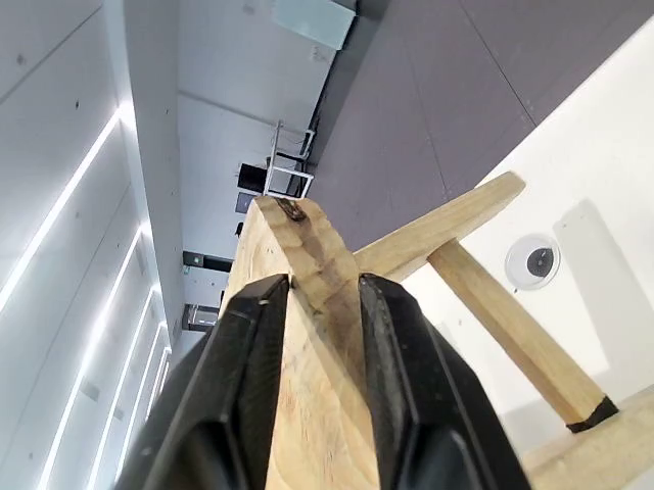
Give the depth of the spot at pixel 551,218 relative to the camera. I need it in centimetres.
The estimated depth of the spot at pixel 551,218 from the camera is 29.2 centimetres.
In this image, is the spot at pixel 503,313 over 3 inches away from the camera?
yes
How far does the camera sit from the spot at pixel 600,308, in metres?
The spot at pixel 600,308 lies at roughly 0.240 metres from the camera.
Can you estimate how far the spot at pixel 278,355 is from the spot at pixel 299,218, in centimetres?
The distance from the spot at pixel 299,218 to the spot at pixel 278,355 is 6.7 centimetres.
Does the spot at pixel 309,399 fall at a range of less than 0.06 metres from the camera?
no
